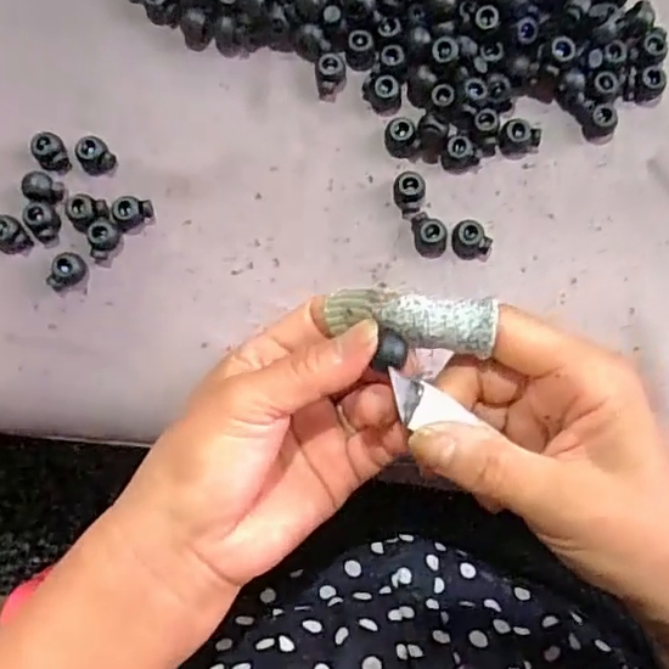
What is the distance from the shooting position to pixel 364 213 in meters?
0.345

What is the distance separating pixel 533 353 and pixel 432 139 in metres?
0.143

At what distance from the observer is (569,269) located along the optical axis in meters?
0.337

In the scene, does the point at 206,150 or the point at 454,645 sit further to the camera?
the point at 206,150

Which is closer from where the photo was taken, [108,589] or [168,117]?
[108,589]

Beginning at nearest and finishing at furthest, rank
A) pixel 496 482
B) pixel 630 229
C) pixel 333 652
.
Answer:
pixel 496 482 → pixel 333 652 → pixel 630 229

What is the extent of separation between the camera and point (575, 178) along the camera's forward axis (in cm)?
34.4

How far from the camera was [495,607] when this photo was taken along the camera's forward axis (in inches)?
13.07

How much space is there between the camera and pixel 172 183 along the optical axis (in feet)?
1.148

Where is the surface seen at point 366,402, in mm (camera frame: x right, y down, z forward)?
(12, 25, 249)

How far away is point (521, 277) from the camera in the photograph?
0.337 meters

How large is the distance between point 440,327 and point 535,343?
3.4 cm

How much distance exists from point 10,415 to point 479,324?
9.24 inches

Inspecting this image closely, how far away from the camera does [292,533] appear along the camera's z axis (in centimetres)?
26.6

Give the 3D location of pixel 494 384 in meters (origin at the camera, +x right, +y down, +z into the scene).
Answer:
(0.062, 0.020, 0.263)

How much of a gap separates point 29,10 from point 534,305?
12.19 inches

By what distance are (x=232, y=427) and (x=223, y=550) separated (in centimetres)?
4.6

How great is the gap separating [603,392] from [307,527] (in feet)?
0.407

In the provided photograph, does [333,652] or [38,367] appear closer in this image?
[333,652]

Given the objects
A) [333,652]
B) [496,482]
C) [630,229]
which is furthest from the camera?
[630,229]

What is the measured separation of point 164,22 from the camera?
0.362 metres

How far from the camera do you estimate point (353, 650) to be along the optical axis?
0.938 feet

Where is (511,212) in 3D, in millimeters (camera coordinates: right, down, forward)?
(89, -62, 342)
